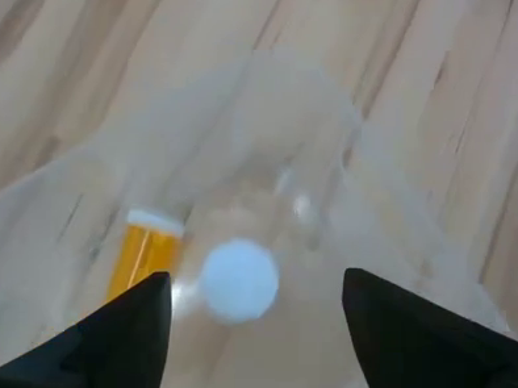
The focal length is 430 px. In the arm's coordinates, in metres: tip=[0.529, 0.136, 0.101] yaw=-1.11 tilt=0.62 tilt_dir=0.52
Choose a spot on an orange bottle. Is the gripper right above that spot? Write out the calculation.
Orange bottle: at (146, 253)
Going straight down, the gripper lands at: (251, 299)
Offset right in the picture: about -0.043 m
Offset up in the picture: about 0.023 m
Picture right, in the arm's axes = (cos(yaw), sin(yaw)) = (cos(-1.11), sin(-1.11)) = (0.445, -0.896)
Picture up, in the arm's axes = (-sin(yaw), cos(yaw)) = (0.896, 0.445)
Move = offset right * picture right + offset up * picture up = -0.043 * (0.445, -0.896) + 0.023 * (0.896, 0.445) = (0.001, 0.049) m
New position = tip + move = (0.529, 0.136) + (0.001, 0.049) = (0.530, 0.185) m
Distance to move = sqrt(0.001^2 + 0.049^2) = 0.049 m
Lined up (within 0.02 m)? 0.049 >= 0.02, so no
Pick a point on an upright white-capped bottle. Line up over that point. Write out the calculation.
Upright white-capped bottle: at (239, 279)
Going straight down, the gripper lands at: (251, 299)
Offset right in the picture: about -0.004 m
Offset up in the picture: about 0.006 m
Picture right, in the arm's axes = (cos(yaw), sin(yaw)) = (cos(-1.11), sin(-1.11)) = (0.445, -0.896)
Picture up, in the arm's axes = (-sin(yaw), cos(yaw)) = (0.896, 0.445)
Move = offset right * picture right + offset up * picture up = -0.004 * (0.445, -0.896) + 0.006 * (0.896, 0.445) = (0.004, 0.006) m
New position = tip + move = (0.529, 0.136) + (0.004, 0.006) = (0.533, 0.142) m
Distance to move = sqrt(0.004^2 + 0.006^2) = 0.007 m
Lined up before moving (within 0.02 m)? 0.007 < 0.02, so yes
